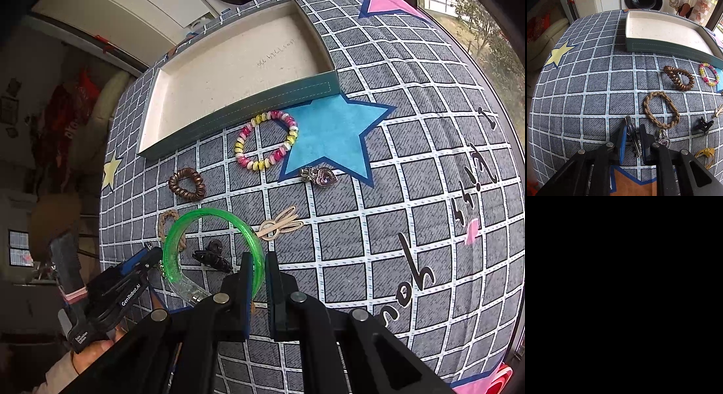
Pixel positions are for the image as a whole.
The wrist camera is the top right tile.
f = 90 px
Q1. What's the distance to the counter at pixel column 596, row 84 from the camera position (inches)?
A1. Close to 6.0in.

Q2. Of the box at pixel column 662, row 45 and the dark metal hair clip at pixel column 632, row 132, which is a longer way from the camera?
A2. the box

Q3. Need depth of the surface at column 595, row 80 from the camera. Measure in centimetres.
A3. 15.5cm.

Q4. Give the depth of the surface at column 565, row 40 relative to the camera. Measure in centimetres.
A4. About 22.2cm from the camera.

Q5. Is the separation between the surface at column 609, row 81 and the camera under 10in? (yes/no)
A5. Yes.

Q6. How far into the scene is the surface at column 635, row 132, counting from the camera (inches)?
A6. The surface at column 635, row 132 sits about 4.6in away.

